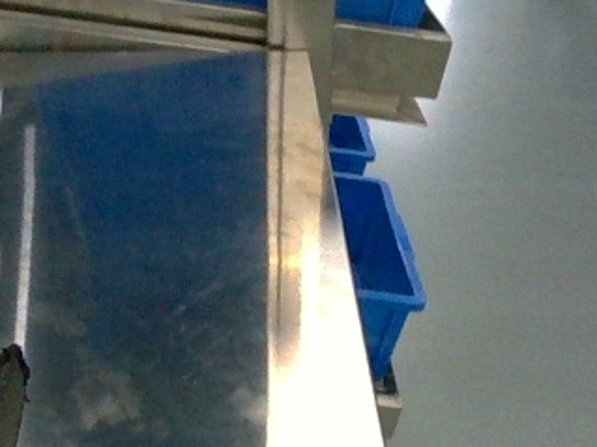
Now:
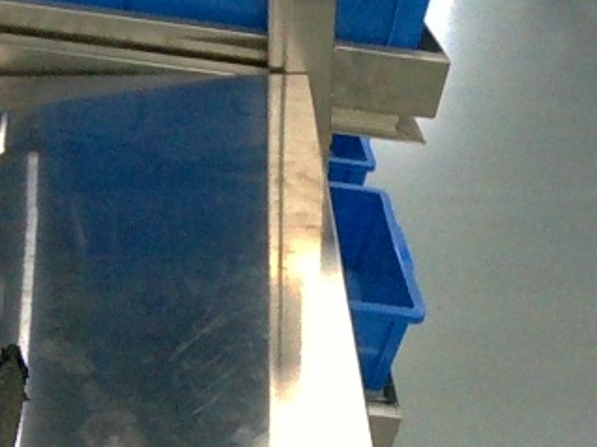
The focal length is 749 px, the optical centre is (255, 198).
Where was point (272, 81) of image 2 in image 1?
[271, 57]
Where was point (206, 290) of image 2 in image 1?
[204, 256]
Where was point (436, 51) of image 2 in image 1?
[438, 30]
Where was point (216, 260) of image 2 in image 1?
[214, 227]
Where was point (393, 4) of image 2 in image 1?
out of view
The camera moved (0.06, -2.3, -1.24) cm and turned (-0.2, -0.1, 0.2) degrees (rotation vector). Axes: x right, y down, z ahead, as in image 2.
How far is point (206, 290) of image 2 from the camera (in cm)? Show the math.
Match in image 1: (204, 256)
Lens distortion: small
With the camera's turn undone = (204, 256) rotated by (0.2, 0.1, -0.2) degrees = (206, 254)
Parallax in y = 254 − 290 = -36 px
Pixels from centre = 254 − 198 = 56 px
Depth = (focal length × move down − pixels from centre × move ahead) ÷ parallax = (749 × (-2.3) − 56 × (-1.24)) ÷ (-36) = (-1722.7 − (-69.44)) ÷ (-36) = -1653.26 ÷ (-36) = 45.9 cm
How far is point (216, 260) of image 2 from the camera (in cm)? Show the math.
Match in image 1: (214, 227)
Lens distortion: small
With the camera's turn undone = (214, 227) rotated by (0.2, 0.1, -0.2) degrees = (215, 225)
Parallax in y = 225 − 260 = -35 px
Pixels from centre = 225 − 198 = 27 px
Depth = (focal length × move down − pixels from centre × move ahead) ÷ parallax = (749 × (-2.3) − 27 × (-1.24)) ÷ (-35) = (-1722.7 − (-33.48)) ÷ (-35) = -1689.22 ÷ (-35) = 48.3 cm
